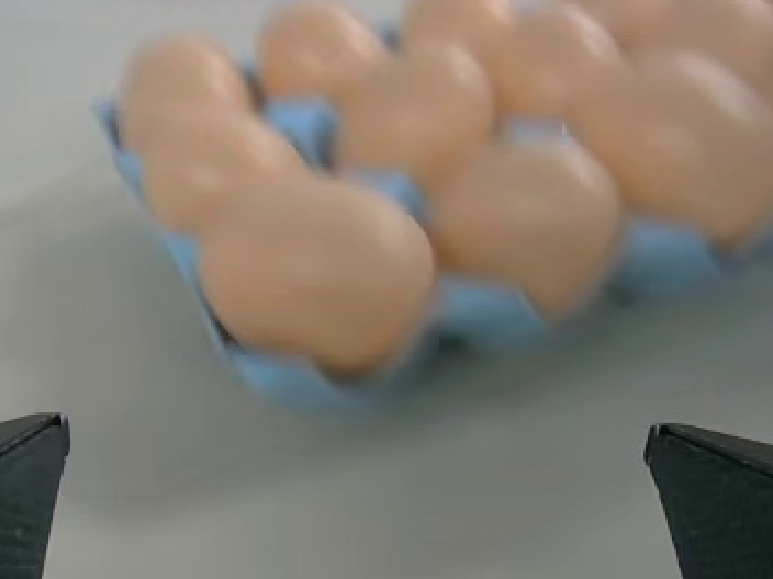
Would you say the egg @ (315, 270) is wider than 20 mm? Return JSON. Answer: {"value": true}
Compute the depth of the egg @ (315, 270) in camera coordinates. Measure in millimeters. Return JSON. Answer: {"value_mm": 169}
